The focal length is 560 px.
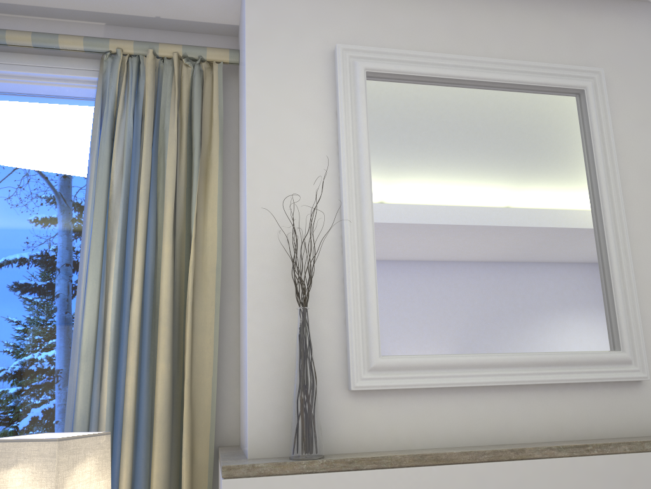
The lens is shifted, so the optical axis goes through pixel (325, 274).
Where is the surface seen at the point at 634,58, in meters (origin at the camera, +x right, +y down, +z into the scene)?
(0.98, -0.69, 1.79)

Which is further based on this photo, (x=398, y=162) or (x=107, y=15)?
(x=107, y=15)

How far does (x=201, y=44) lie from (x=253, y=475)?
1.44m

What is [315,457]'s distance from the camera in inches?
49.3

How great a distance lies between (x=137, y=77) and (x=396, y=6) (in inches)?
32.9

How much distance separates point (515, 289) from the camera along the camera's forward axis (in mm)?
1531

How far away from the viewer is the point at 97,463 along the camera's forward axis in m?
1.30

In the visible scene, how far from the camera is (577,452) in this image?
137 cm

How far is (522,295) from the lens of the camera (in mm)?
1531

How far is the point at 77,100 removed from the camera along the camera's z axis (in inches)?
74.1

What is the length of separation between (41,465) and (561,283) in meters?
1.36

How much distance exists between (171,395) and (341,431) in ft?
1.73

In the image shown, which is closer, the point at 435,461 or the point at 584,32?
the point at 435,461

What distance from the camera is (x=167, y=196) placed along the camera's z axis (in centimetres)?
169

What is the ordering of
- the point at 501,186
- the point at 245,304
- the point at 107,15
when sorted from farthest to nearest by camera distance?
1. the point at 107,15
2. the point at 501,186
3. the point at 245,304

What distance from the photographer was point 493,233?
61.1 inches

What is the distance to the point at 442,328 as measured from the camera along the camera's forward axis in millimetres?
1466

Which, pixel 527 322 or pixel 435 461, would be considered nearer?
pixel 435 461

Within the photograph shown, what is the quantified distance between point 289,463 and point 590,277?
0.98 m

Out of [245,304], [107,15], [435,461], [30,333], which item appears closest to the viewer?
[435,461]

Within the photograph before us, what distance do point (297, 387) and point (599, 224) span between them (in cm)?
100

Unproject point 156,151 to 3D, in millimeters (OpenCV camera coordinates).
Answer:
(-533, -388, 1772)

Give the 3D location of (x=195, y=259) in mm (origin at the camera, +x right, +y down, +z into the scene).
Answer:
(-393, -46, 1704)
